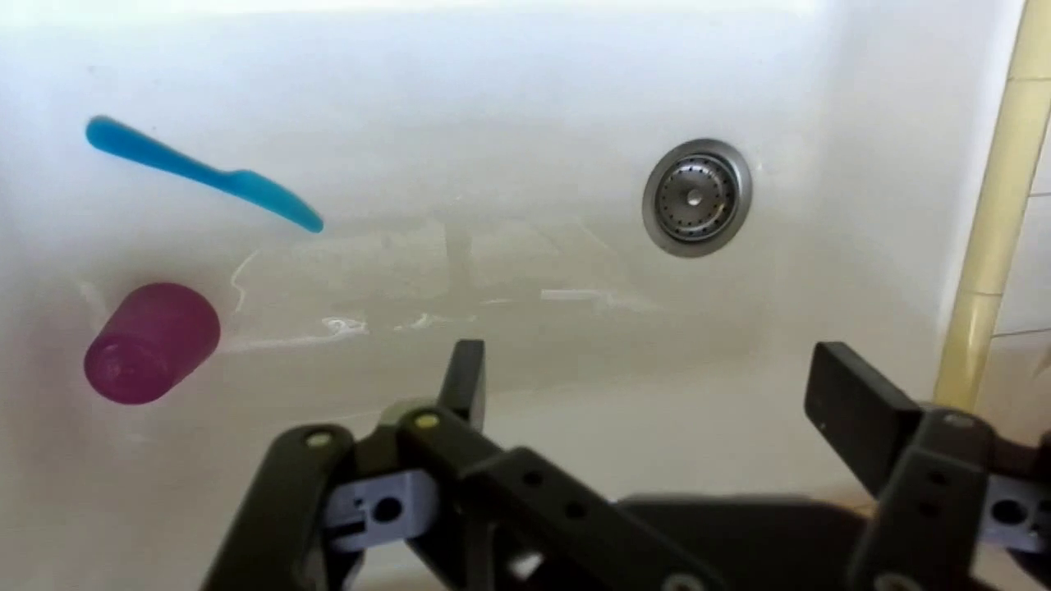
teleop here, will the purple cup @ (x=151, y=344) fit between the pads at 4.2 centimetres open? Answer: No
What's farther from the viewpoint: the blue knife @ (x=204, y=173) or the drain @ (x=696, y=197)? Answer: The drain
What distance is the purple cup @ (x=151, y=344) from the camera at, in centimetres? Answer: Approximately 42.5 centimetres
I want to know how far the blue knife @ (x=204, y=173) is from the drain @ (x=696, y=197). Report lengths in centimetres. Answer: Approximately 42.5 centimetres
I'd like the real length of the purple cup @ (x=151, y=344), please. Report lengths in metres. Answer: Approximately 0.103 metres
